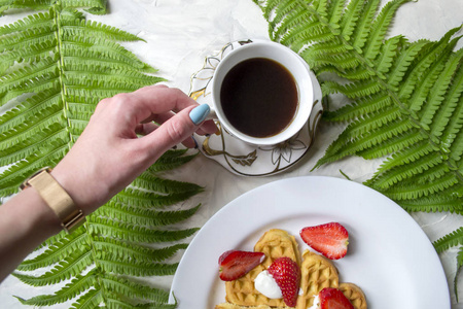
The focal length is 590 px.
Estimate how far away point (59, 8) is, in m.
0.531
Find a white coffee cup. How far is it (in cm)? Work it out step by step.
Pixel: (286, 63)
Edge pixels: (223, 58), (308, 118)
Apparent size = sqrt((308 - 223)^2 + (118 - 58)^2) = 104 px
Physical size ≈ 8.9 cm
Depth = focal length * physical size / apparent size = 590 * 8.9 / 104 = 50.5 cm
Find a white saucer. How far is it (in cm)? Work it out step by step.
Pixel: (241, 149)
Edge pixels: (191, 83), (293, 164)
Apparent size = sqrt((293 - 191)^2 + (164 - 83)^2) = 130 px
Physical size ≈ 11.7 cm
Depth = focal length * physical size / apparent size = 590 * 11.7 / 130 = 53.1 cm
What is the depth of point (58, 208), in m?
0.442
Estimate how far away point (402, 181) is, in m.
0.523
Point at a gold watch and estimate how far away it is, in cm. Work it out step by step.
Pixel: (56, 199)
Edge pixels: (34, 174), (79, 226)
Apparent size = sqrt((79 - 34)^2 + (226 - 174)^2) = 69 px
Physical size ≈ 5.1 cm
Depth = focal length * physical size / apparent size = 590 * 5.1 / 69 = 43.6 cm
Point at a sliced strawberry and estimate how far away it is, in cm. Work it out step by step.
Pixel: (327, 239)
Edge pixels: (300, 231), (347, 245)
Apparent size = sqrt((347 - 300)^2 + (245 - 231)^2) = 49 px
Physical size ≈ 4.3 cm
Depth = focal length * physical size / apparent size = 590 * 4.3 / 49 = 51.8 cm
